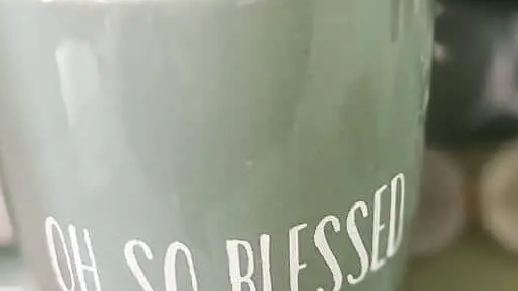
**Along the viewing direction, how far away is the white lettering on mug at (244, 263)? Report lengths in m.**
It's about 0.273 m away.

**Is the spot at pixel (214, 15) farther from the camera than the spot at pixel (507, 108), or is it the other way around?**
The spot at pixel (507, 108) lies farther out.

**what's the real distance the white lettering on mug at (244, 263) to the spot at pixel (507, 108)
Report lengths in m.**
Around 0.106 m, point to point.

